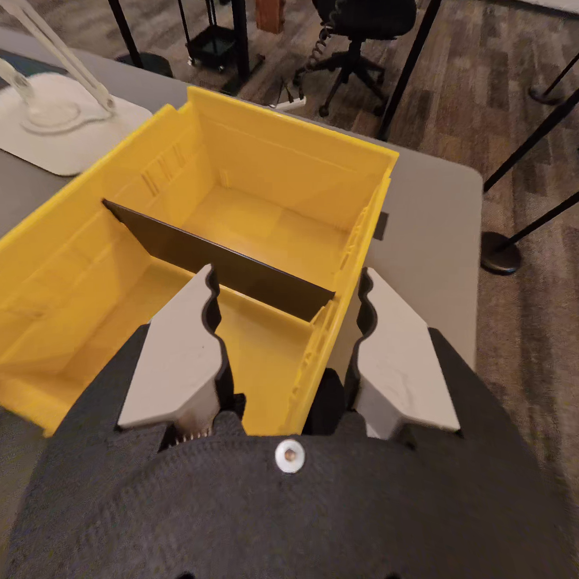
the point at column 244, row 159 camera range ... 0.273 m.
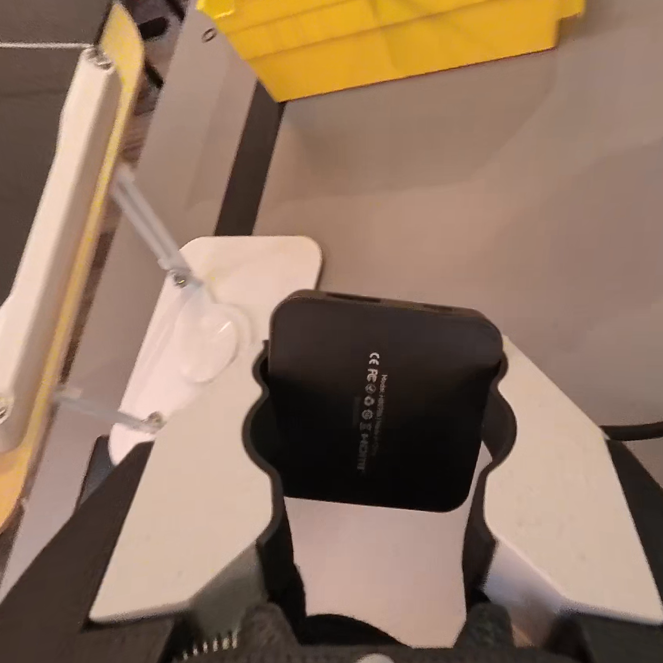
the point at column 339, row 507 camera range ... 0.290 m.
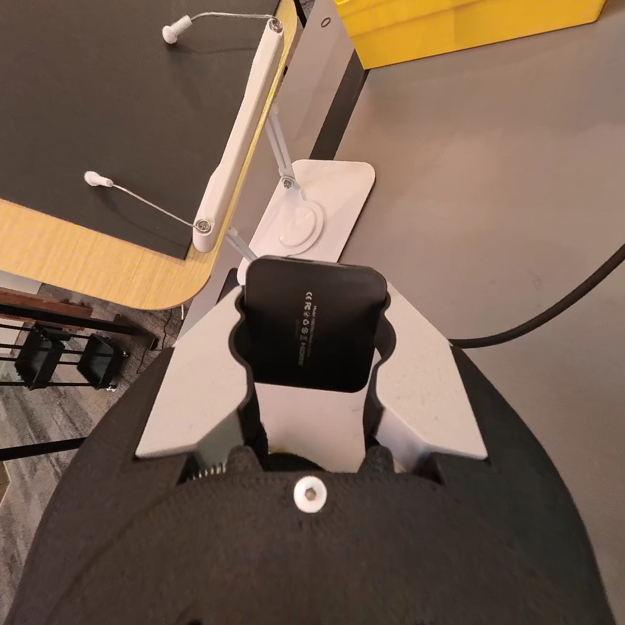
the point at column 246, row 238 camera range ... 0.450 m.
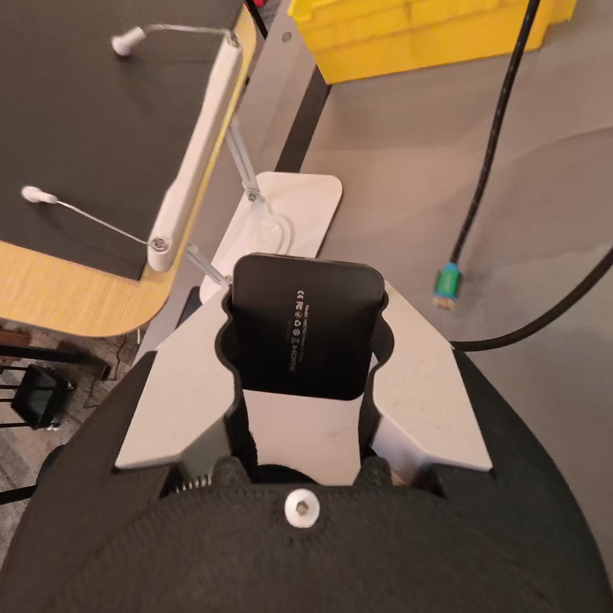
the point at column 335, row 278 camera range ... 0.111 m.
